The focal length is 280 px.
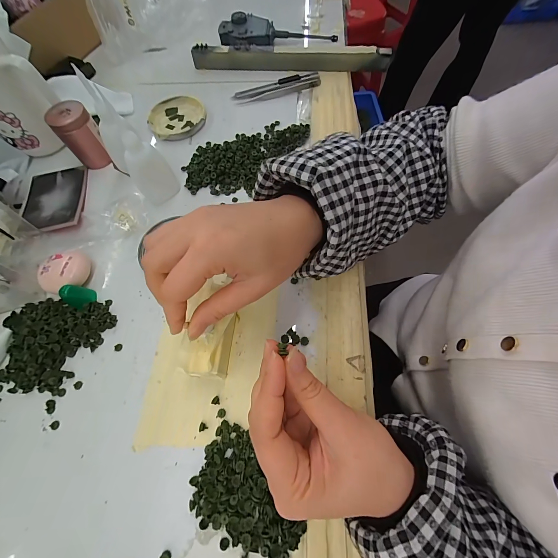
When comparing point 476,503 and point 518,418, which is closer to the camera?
point 518,418

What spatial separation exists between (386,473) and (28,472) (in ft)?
0.917

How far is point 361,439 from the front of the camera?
162 mm

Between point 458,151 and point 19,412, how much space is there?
1.526ft

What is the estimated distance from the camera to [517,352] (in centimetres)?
18.3

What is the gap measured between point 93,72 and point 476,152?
1.871 ft

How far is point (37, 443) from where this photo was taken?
0.771 ft

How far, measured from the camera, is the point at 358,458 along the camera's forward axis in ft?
0.511

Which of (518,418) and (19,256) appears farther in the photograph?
(19,256)

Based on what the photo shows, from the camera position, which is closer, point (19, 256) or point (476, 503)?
point (476, 503)

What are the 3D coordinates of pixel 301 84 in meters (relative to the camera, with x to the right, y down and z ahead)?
(0.033, -0.284, 0.402)

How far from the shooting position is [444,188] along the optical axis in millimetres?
276

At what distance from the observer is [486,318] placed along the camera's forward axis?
0.206 metres

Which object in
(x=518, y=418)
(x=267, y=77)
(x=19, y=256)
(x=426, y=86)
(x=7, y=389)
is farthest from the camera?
(x=426, y=86)

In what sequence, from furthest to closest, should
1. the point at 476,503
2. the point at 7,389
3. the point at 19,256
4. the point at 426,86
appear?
the point at 426,86, the point at 19,256, the point at 7,389, the point at 476,503

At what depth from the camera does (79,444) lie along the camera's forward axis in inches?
9.27

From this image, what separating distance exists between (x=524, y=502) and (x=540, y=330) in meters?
0.107

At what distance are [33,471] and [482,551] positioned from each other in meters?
0.331

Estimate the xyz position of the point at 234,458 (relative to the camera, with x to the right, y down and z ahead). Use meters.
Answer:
(-0.036, 0.143, 0.220)

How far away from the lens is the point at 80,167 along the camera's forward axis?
0.361m

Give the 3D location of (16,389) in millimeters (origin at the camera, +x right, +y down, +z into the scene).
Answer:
(-241, 101, 253)

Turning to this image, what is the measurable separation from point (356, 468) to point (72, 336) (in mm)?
270

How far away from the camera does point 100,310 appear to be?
27.9 centimetres
